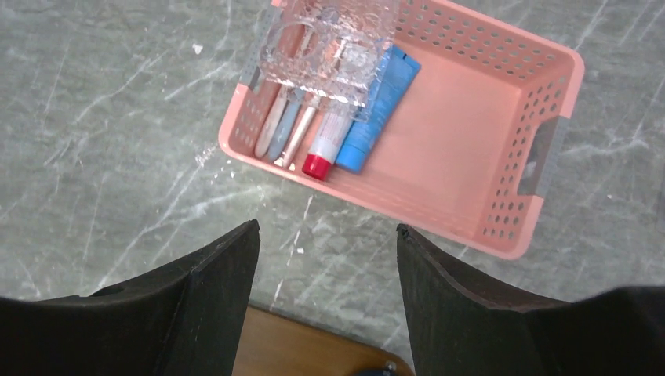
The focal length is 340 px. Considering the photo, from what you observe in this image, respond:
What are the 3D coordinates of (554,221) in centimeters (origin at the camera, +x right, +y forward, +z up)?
(25.4, 39.6, -4.1)

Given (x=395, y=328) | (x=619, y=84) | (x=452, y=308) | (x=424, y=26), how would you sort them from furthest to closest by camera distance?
1. (x=619, y=84)
2. (x=395, y=328)
3. (x=424, y=26)
4. (x=452, y=308)

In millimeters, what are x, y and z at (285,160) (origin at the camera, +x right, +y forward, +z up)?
(-57, 370, 28)

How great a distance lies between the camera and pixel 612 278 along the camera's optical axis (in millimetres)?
395

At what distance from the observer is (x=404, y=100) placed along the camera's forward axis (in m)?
0.393

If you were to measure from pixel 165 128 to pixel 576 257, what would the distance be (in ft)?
1.633

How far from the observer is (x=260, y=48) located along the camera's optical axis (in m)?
0.306

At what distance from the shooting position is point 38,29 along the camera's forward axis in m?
0.382

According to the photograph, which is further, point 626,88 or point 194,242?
point 626,88

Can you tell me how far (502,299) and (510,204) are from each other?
30.9 centimetres

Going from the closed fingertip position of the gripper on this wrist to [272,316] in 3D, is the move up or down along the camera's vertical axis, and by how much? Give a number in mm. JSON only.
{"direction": "down", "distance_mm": 115}

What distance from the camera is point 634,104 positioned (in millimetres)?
409

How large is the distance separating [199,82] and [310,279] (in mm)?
256

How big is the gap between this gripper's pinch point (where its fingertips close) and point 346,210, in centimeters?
23.7

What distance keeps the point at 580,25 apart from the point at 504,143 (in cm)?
18.1

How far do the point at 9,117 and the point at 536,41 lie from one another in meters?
0.560

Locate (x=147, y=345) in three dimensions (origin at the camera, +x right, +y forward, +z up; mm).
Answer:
(-36, 64, -30)

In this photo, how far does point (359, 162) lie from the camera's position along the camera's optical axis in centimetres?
36.3

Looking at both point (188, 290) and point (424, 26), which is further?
point (424, 26)

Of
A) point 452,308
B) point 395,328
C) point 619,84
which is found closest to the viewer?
point 452,308

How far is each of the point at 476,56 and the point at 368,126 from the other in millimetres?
146

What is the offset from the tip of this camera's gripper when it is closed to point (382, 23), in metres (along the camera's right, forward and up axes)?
(0.043, 0.144, 0.160)

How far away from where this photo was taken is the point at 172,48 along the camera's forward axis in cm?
38.8

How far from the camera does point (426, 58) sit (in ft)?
1.302

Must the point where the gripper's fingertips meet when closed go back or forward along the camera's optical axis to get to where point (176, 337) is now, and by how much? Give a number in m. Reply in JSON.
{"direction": "back", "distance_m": 0.074}

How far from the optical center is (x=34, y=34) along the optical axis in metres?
0.381
